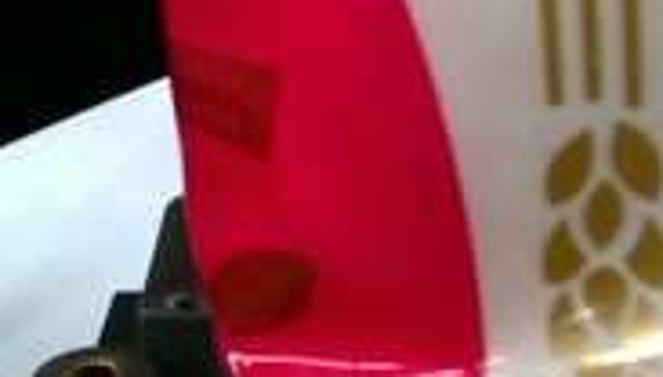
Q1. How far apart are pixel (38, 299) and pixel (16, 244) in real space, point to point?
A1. around 4.1 centimeters

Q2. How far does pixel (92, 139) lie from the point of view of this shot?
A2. around 35.5 centimeters

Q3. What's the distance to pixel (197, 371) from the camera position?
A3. around 8.5 centimeters

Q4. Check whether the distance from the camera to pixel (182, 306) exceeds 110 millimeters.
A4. nope

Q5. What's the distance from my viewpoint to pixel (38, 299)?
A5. around 26.9 centimeters

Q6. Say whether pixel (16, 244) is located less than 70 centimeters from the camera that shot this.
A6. yep

